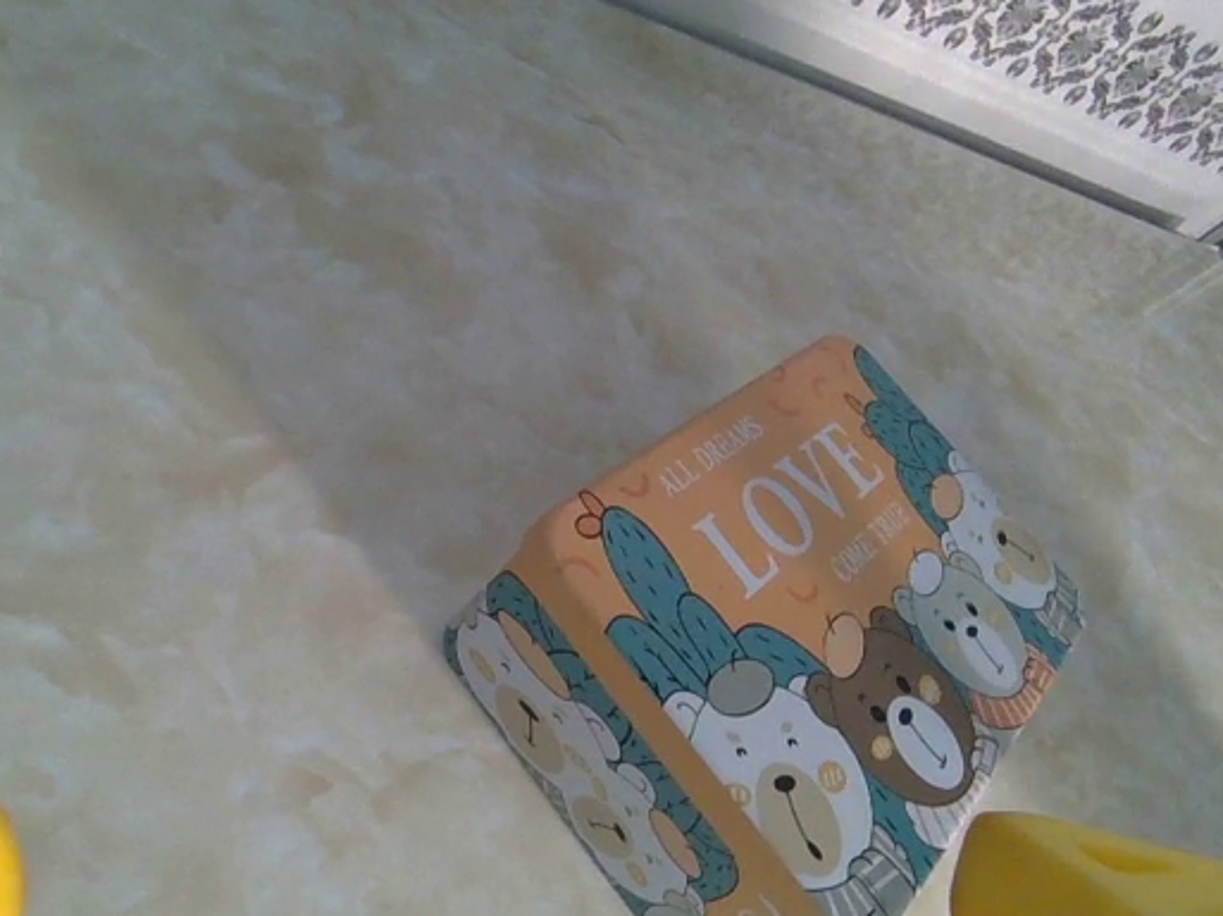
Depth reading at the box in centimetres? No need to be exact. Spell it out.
Twenty-four centimetres
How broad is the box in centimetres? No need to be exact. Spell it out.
Thirteen centimetres
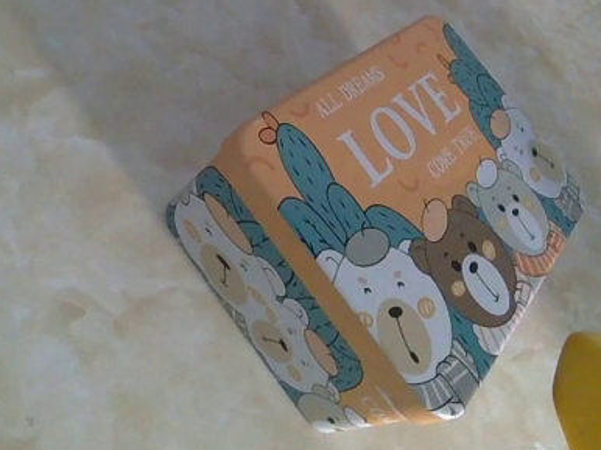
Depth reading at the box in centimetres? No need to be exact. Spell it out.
Twenty-three centimetres
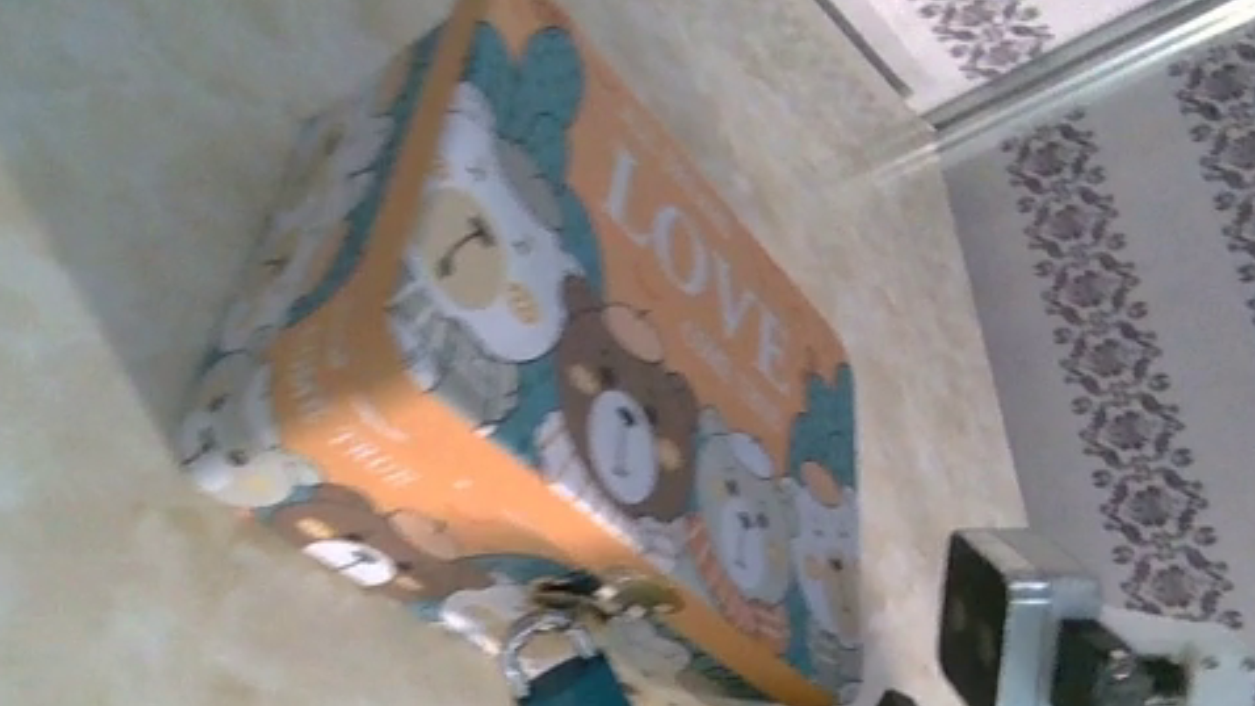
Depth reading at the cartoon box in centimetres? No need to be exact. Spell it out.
Twenty centimetres
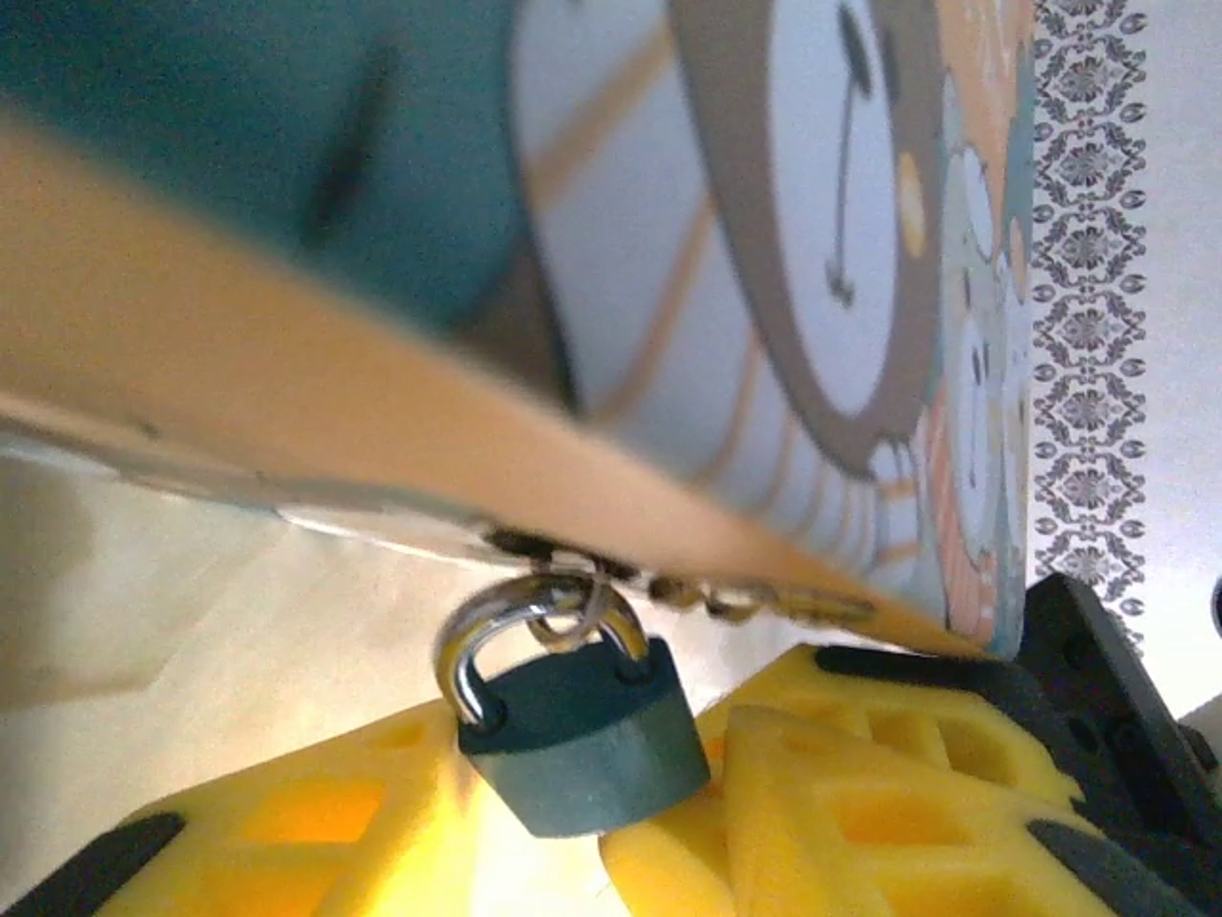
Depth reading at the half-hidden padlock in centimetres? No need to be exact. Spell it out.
Eight centimetres
